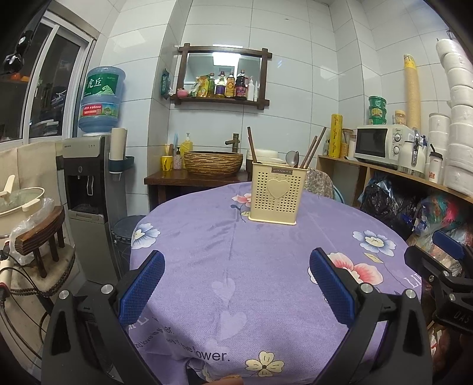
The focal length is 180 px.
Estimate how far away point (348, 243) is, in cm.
37.8
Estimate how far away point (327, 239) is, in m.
0.400
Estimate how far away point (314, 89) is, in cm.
129.3
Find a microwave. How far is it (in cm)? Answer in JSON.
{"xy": [381, 144], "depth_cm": 80.5}
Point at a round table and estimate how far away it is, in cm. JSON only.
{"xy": [207, 252], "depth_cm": 32.6}
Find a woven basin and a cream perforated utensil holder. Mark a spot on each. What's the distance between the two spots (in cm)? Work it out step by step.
Woven basin: at (213, 163), depth ≈ 99.5 cm
Cream perforated utensil holder: at (275, 195), depth ≈ 45.6 cm
Gap across the image ≈ 29.7 cm
Depth gap = 99.5 - 45.6 = 53.9 cm
Distance = √(gap across the image² + depth gap²) = √(29.7² + 53.9²) = 61.5 cm
